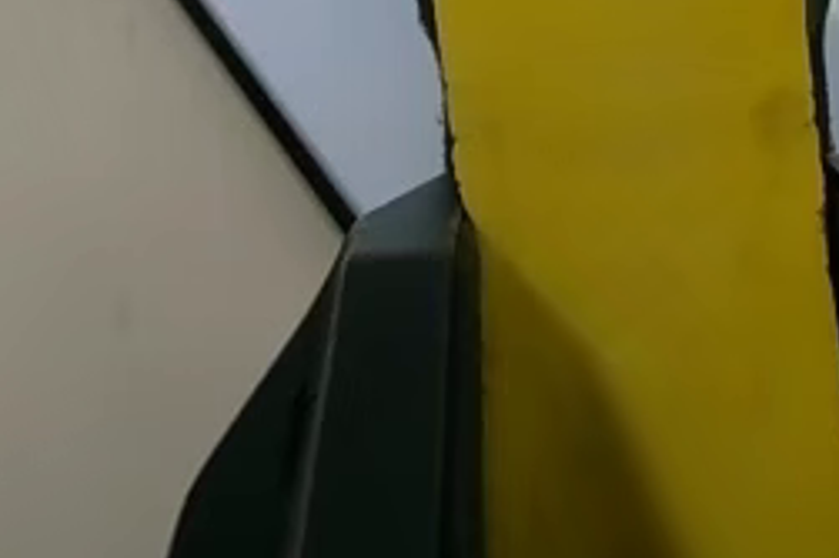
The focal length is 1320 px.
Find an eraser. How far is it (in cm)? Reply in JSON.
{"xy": [640, 205], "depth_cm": 8.7}
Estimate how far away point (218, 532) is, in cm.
6.5
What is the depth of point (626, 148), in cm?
8.8
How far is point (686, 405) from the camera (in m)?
0.083
